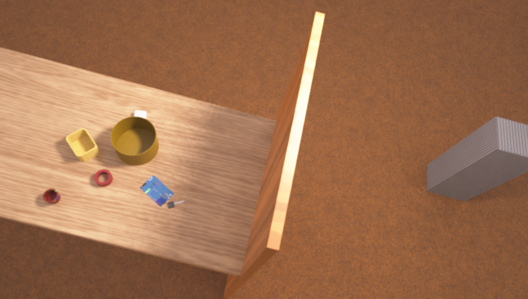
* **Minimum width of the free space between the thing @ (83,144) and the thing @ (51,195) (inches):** 4
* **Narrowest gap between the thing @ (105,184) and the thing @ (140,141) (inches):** 2
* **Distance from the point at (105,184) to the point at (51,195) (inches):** 6
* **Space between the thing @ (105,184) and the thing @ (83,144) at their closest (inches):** 2
